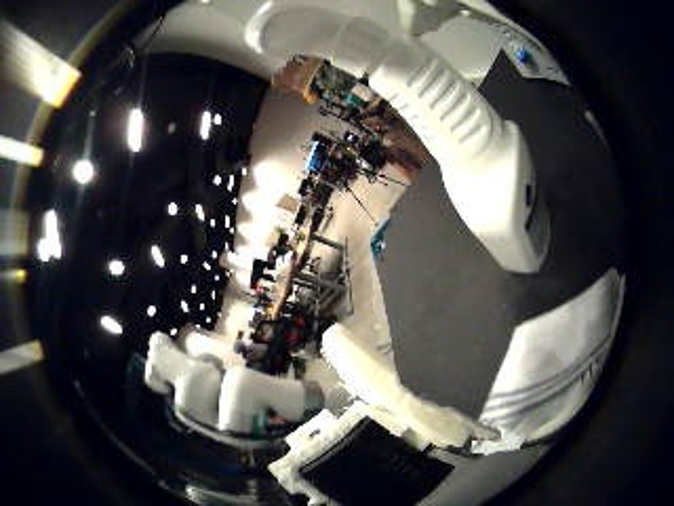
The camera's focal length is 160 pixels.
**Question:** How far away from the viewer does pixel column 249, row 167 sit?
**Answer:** 526 cm

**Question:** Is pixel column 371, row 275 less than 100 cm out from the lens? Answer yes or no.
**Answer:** no

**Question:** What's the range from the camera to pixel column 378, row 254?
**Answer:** 40 cm

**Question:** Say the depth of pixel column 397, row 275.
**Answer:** 30 cm

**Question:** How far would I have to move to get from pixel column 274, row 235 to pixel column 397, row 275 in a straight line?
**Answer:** 676 cm

